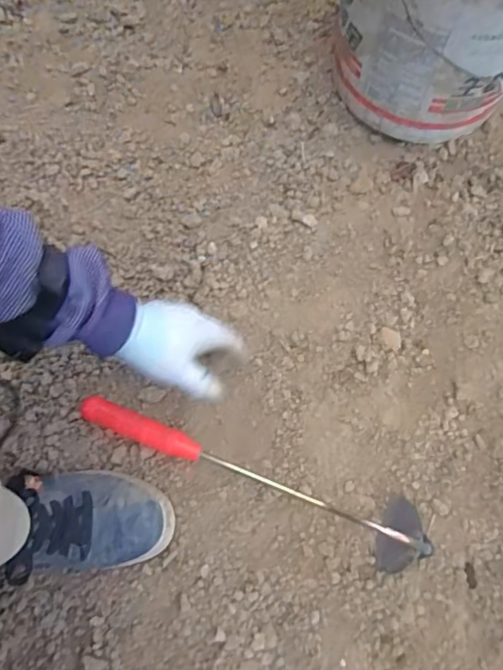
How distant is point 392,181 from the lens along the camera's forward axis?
2.112 feet

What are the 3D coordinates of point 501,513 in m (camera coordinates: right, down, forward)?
(0.248, 0.175, 0.500)

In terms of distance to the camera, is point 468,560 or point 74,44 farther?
point 74,44

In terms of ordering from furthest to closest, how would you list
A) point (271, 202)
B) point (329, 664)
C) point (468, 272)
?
point (271, 202), point (468, 272), point (329, 664)

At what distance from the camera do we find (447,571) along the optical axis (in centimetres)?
49.5

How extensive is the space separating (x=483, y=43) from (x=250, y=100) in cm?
31.3

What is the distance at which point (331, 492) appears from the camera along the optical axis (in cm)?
52.2

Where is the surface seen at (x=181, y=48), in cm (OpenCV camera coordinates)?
(-9.6, -40.3, 72.5)

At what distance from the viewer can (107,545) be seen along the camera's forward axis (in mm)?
491

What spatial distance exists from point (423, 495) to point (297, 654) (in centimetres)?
19.0

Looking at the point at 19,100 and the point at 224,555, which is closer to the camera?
the point at 224,555

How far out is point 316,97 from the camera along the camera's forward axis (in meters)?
0.688

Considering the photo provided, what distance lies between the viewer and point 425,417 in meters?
0.534

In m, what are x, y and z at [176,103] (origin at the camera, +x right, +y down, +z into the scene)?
(-0.099, -0.314, 0.700)

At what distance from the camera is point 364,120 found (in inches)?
25.69

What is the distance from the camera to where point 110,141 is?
67.9 cm

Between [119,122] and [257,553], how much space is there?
0.569 metres

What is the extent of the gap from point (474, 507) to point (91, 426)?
39.9 centimetres

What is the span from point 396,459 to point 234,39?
1.985 feet

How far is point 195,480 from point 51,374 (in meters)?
0.196

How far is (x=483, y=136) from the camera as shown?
645mm

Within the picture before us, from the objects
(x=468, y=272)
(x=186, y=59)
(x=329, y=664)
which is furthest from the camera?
(x=186, y=59)

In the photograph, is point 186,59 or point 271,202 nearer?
point 271,202
